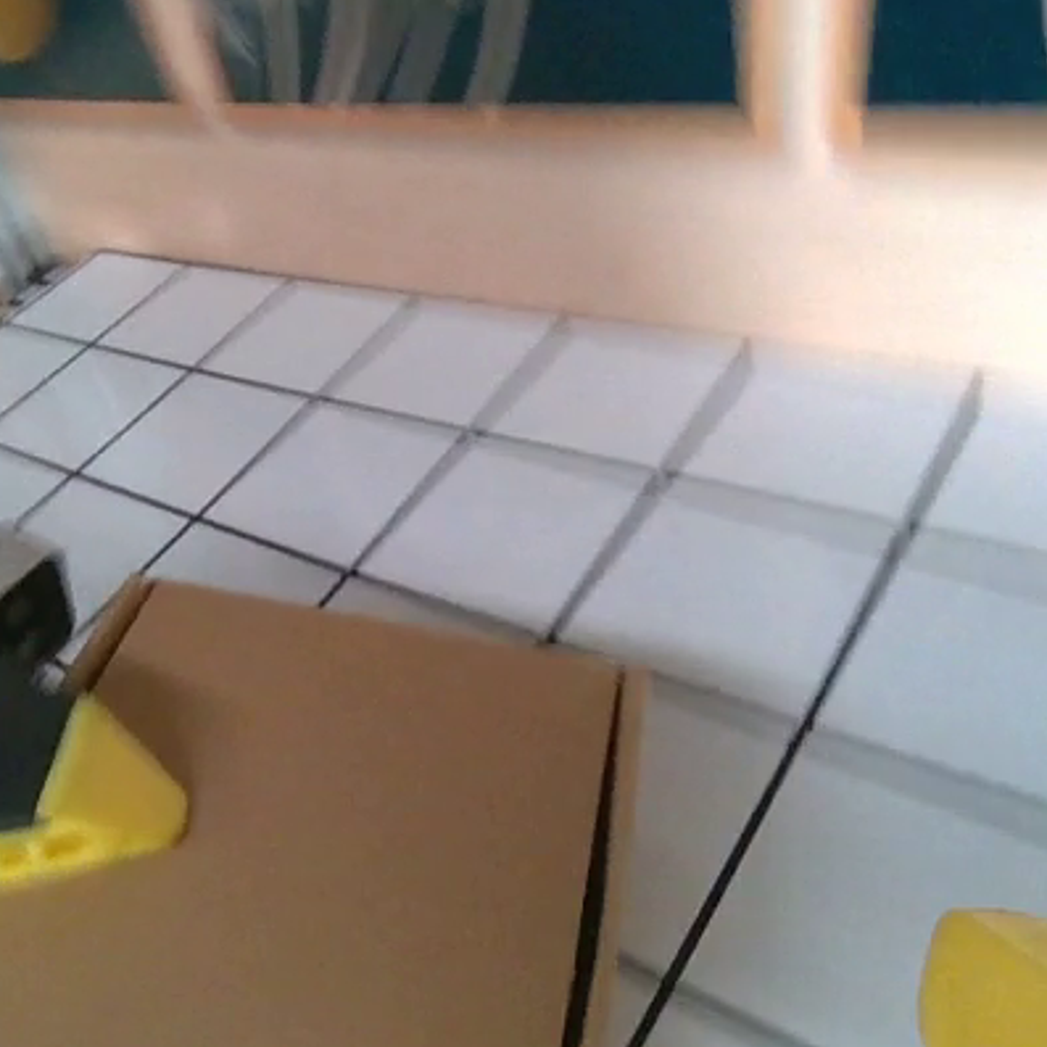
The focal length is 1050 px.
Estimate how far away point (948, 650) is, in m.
0.359
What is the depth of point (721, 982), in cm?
30.0
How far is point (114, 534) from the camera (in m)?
0.525
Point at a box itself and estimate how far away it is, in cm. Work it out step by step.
Pixel: (333, 1003)
Edges: (7, 896), (612, 968)
Apparent size = sqrt((612 - 7)^2 + (968 - 896)^2) = 609 px
Physical size: about 14.1 cm
Distance = focal length * physical size / apparent size = 1050 * 14.1 / 609 = 24.3 cm
